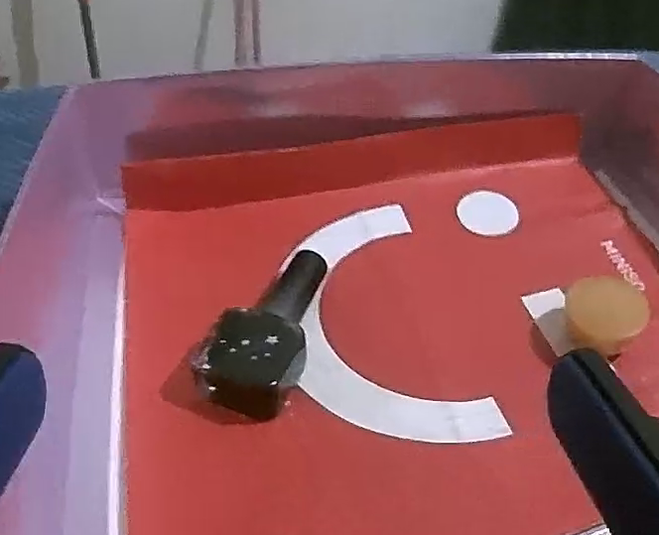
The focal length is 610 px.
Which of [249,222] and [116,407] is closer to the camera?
[116,407]

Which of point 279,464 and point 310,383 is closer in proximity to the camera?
point 279,464

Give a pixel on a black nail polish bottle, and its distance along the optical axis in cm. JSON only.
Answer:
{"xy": [252, 352], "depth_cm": 21.4}

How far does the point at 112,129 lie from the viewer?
0.273 meters

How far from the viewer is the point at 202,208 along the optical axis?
0.980 feet

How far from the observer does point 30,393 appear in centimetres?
10.2

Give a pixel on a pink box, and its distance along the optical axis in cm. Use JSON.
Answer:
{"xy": [31, 226], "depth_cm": 19.9}

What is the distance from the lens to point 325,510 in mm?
190

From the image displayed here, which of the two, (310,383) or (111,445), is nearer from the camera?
(111,445)

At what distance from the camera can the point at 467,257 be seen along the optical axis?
285 millimetres

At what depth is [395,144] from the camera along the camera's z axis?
1.014 feet

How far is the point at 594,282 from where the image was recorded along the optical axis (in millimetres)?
248

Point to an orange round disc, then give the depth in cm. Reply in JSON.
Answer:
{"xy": [603, 308], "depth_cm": 23.7}

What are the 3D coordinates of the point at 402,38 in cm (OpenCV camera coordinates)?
(19.8, -59.8, 152.9)

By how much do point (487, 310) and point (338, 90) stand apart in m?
0.126

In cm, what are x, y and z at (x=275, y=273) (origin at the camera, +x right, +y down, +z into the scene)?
(-2.4, 0.3, 27.4)

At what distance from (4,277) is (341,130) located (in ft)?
0.605

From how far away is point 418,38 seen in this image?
5.062ft

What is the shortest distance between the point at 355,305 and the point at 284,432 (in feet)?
0.230

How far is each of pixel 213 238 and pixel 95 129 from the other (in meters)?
0.077
